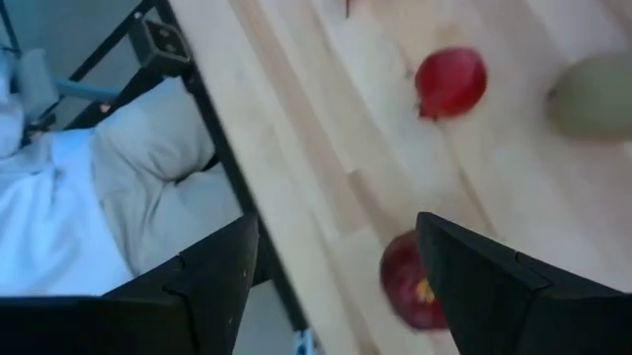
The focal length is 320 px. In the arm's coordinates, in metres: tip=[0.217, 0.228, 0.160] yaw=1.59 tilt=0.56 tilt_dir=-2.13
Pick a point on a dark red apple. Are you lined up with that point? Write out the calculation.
Dark red apple: pixel (416, 305)
Spot straight below the gripper: (423, 186)
Offset right in the picture ≈ 0.010 m (measured in the arm's xy plane; from this camera angle, the point appears left of the landing spot)
Offset up in the picture ≈ -0.063 m
Picture right, in the arm's axes = (cos(yaw), sin(yaw)) = (cos(1.59), sin(1.59)) = (-0.019, 1.000)
Picture up, in the arm's axes = (-sin(yaw), cos(yaw)) = (-1.000, -0.019)
Move = offset right × picture right + offset up × picture up = 0.010 × (-0.019, 1.000) + (-0.063) × (-1.000, -0.019) = (0.063, 0.011) m
Target = tip + move = (0.217, 0.228) + (0.063, 0.011) = (0.280, 0.239) m
Distance to move = √(0.063² + 0.011²) = 0.064 m
Lined up (within 0.02 m)? 0.064 ≥ 0.02, so no
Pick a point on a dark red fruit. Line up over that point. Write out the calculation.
Dark red fruit: pixel (450, 78)
Spot straight below the gripper: (423, 186)
Offset right in the picture ≈ 0.021 m
Offset up in the picture ≈ 0.075 m
Picture right, in the arm's axes = (cos(yaw), sin(yaw)) = (cos(1.59), sin(1.59)) = (-0.019, 1.000)
Picture up, in the arm's axes = (-sin(yaw), cos(yaw)) = (-1.000, -0.019)
Move = offset right × picture right + offset up × picture up = 0.021 × (-0.019, 1.000) + 0.075 × (-1.000, -0.019) = (-0.075, 0.020) m
Target = tip + move = (0.217, 0.228) + (-0.075, 0.020) = (0.142, 0.248) m
Distance to move = √((-0.075)² + 0.020²) = 0.078 m
Lined up before moving (within 0.02 m)? 0.078 ≥ 0.02, so no
